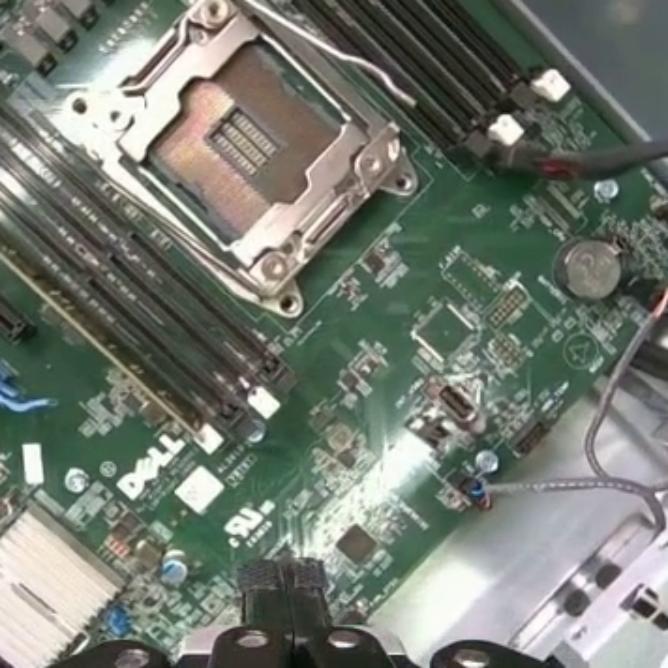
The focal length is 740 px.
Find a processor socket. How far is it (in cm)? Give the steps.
Location: (239, 137)
Edge pixels: (152, 52), (341, 224)
Apparent size = √((341 − 152)² + (224 − 52)²) = 256 px
Real size ≈ 8.2 cm
Depth = focal length × real size ÷ apparent size = 740 × 8.2 ÷ 256 = 23.7 cm
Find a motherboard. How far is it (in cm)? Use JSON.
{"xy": [102, 269], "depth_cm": 24.5}
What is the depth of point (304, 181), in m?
0.243
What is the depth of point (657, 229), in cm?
25.4
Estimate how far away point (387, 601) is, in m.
0.276
